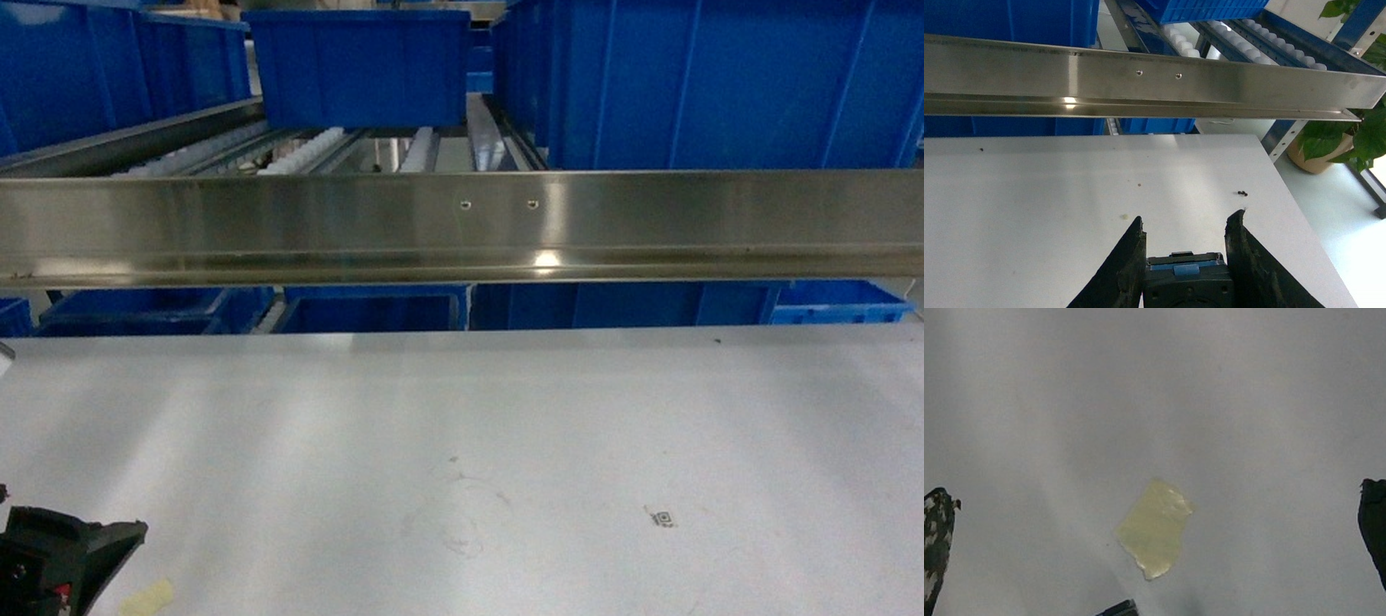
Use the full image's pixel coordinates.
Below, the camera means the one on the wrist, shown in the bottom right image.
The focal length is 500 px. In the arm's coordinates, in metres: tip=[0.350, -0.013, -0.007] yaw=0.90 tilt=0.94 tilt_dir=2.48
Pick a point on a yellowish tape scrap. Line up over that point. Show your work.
Yellowish tape scrap: pixel (1156, 527)
Going straight down, the gripper lands at: (1146, 550)
Offset right in the image ≈ 0.004 m
Offset up in the image ≈ 0.008 m
Image right, in the arm's axes = (cos(yaw), sin(yaw)) = (cos(0.90), sin(0.90)) = (0.622, 0.783)
Image up, in the arm's axes = (-sin(yaw), cos(yaw)) = (-0.783, 0.622)
Move = offset right × image right + offset up × image up = 0.004 × (0.622, 0.783) + 0.008 × (-0.783, 0.622) = (-0.004, 0.008) m
Target = tip + move = (0.350, -0.013) + (-0.004, 0.008) = (0.346, -0.005) m
Distance to move = √((-0.004)² + 0.008²) = 0.009 m
Lined up already (within 0.02 m)? 0.009 < 0.02, so yes
